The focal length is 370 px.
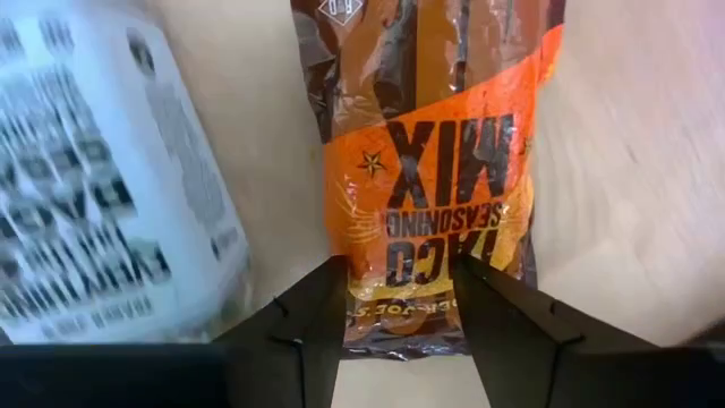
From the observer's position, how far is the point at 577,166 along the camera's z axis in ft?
0.405

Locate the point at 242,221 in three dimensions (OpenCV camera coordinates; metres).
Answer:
(-0.038, 0.005, 0.115)

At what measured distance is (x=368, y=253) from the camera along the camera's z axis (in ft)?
0.315

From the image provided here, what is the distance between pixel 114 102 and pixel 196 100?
0.121ft

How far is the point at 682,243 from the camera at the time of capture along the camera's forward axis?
0.457 ft

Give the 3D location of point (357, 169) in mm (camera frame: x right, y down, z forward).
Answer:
(-2, -9, 89)

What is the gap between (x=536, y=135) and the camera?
118mm

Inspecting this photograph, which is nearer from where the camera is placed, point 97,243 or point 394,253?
point 97,243

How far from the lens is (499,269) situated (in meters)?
0.101

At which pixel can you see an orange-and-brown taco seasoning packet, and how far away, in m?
[436,194], 0.091 m

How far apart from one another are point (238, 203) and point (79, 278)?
0.159 feet

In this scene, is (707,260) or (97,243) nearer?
(97,243)

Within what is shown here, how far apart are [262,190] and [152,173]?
0.042m

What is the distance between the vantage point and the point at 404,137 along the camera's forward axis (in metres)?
0.086

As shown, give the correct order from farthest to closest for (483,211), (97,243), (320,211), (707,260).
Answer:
(707,260), (320,211), (483,211), (97,243)

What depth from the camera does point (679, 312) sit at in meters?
0.150

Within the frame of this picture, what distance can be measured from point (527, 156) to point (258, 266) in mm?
87

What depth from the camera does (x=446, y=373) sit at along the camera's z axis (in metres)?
0.145

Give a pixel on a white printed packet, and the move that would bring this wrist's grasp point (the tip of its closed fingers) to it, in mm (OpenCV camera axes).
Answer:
(102, 194), offset (-59, -21, -43)
